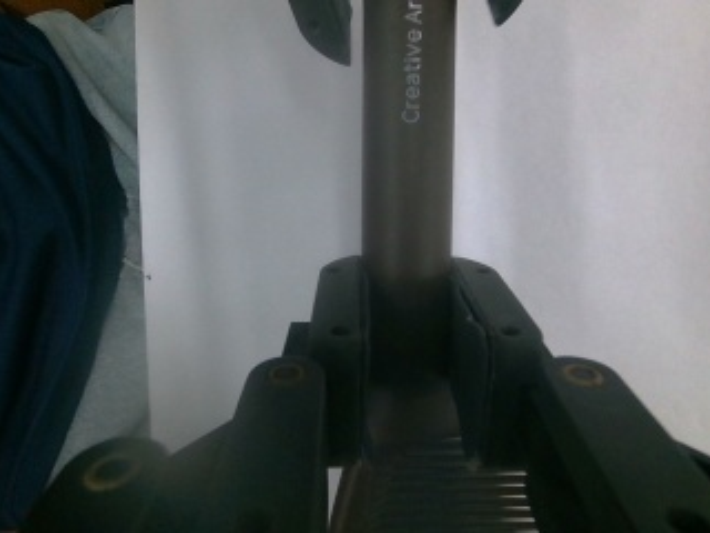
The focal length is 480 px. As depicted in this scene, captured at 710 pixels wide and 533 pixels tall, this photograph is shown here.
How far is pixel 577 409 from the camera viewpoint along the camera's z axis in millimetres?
59

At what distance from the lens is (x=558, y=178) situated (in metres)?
0.15

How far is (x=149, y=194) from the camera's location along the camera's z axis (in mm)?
177

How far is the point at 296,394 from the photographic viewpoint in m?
0.06

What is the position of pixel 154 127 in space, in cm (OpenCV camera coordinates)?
(-7.3, -5.1, 17.6)

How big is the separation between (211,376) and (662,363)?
5.99 inches

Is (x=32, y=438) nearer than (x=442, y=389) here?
No

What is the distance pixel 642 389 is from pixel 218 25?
0.19m

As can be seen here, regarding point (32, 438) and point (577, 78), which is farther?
point (32, 438)

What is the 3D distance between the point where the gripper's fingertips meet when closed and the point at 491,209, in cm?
6.3

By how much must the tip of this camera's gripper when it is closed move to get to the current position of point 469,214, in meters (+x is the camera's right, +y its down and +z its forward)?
(0.028, -0.024, 0.048)

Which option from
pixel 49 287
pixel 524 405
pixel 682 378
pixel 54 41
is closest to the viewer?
pixel 524 405

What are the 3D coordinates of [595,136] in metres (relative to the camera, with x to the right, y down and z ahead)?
(0.077, -0.042, 0.153)

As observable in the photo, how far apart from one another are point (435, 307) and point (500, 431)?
0.02 m

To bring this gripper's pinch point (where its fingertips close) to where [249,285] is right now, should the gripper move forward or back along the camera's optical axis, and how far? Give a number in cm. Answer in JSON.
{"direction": "forward", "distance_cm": 6.0}

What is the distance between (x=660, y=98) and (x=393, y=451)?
0.14 m

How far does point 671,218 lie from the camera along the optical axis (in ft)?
0.49

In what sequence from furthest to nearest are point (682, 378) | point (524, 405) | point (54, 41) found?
1. point (54, 41)
2. point (682, 378)
3. point (524, 405)

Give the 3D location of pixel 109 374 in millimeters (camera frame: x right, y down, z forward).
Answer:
(-139, 61, 274)

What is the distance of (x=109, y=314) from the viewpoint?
0.27 m

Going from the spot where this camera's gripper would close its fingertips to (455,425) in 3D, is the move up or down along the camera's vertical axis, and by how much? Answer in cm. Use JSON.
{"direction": "down", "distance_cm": 2.2}

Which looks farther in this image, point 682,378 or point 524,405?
point 682,378

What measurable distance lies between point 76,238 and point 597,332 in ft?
0.80

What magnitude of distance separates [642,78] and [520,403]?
13.0 cm

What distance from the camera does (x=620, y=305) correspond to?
0.503ft

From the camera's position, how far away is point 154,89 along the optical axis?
0.18 meters

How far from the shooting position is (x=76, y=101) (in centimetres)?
27.4
